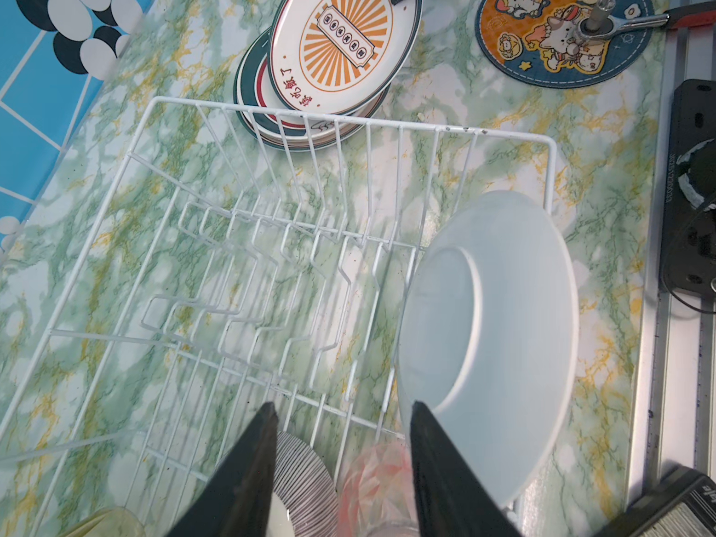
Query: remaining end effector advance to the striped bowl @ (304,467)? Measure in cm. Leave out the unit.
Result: 7.6
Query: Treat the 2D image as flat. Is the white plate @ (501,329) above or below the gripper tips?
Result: Above
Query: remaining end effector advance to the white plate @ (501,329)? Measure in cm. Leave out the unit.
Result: 5.1
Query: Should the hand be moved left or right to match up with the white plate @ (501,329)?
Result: right
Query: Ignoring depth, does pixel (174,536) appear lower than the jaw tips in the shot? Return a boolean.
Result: True
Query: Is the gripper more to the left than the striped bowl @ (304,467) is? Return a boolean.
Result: False
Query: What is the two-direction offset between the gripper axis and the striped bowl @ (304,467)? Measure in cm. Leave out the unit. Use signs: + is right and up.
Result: (-2.6, -16.1)
